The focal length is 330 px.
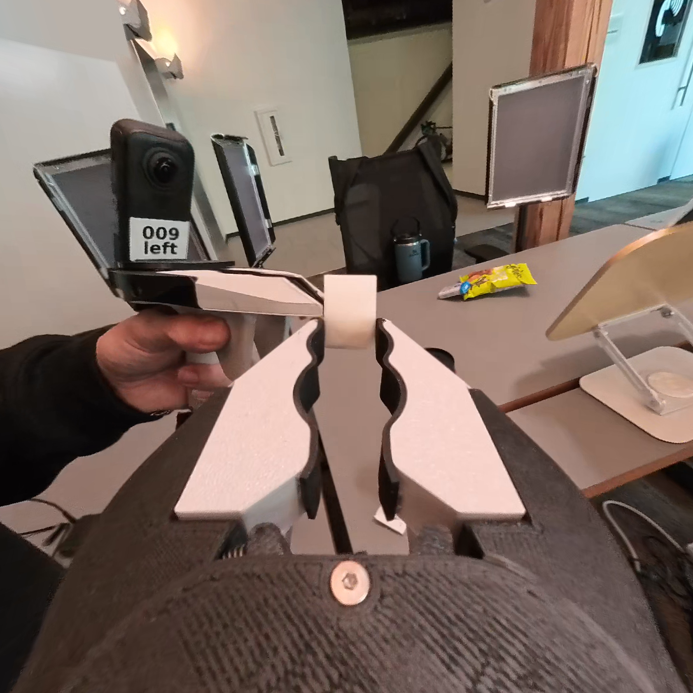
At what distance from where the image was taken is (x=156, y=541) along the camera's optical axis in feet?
0.190

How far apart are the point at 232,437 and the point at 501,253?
1.297 meters

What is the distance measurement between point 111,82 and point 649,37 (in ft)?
15.222

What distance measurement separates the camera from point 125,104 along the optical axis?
239.7 cm

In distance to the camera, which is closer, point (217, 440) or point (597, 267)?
point (217, 440)

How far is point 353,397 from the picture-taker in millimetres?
674

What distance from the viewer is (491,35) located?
3.747 meters

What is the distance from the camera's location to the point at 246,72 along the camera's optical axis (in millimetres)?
4561

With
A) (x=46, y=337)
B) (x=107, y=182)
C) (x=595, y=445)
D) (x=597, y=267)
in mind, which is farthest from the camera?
(x=597, y=267)

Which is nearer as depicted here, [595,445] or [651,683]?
[651,683]

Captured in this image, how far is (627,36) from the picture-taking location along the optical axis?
3.071m

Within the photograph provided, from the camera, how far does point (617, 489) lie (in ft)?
3.690

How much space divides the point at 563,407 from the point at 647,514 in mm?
881

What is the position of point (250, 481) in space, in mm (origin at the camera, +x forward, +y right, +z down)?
(68, -20, 28)

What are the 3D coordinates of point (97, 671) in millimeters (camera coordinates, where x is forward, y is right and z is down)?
(41, -31, 41)

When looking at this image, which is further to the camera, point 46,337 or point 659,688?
point 46,337

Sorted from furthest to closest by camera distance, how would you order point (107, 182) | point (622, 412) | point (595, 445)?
point (107, 182)
point (622, 412)
point (595, 445)

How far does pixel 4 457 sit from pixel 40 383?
0.257 feet

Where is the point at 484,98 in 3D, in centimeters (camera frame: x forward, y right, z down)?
(409.9, 170.6, -303.0)

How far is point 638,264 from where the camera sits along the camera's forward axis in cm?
42.5

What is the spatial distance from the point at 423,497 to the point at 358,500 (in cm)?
46.6

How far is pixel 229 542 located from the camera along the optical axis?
0.060 m
